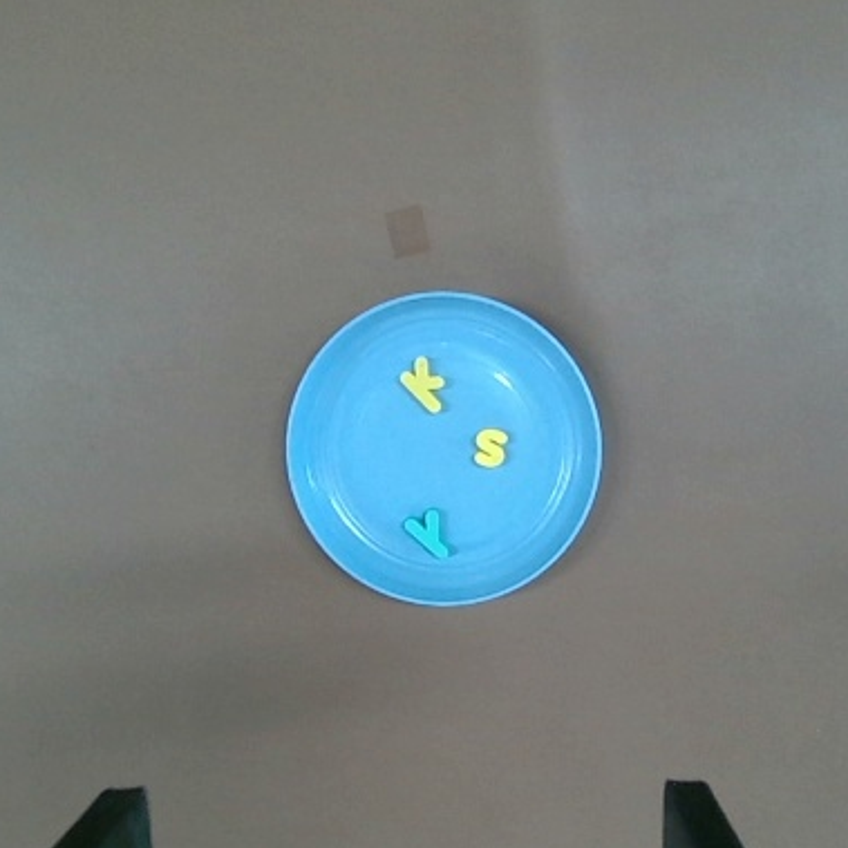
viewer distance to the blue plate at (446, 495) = 0.56 metres
